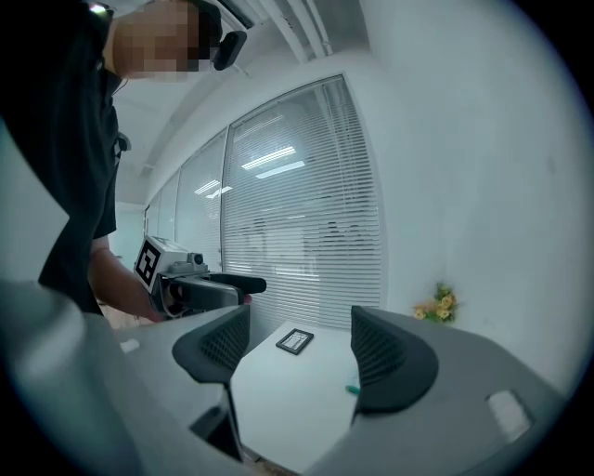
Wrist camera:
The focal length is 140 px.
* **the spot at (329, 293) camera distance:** 0.69 m
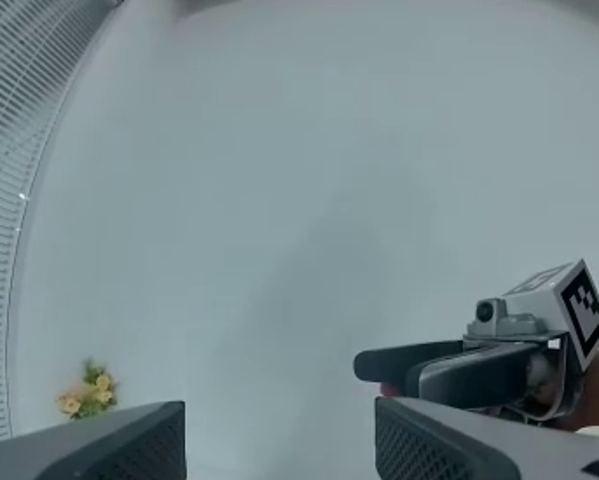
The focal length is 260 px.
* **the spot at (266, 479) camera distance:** 0.50 m
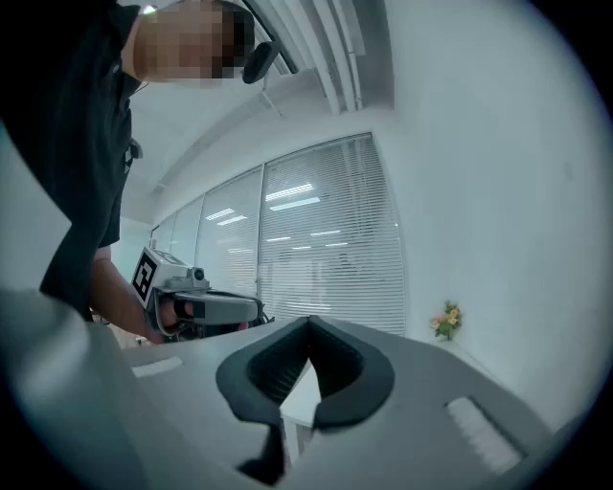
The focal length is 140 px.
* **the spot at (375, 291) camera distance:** 0.85 m
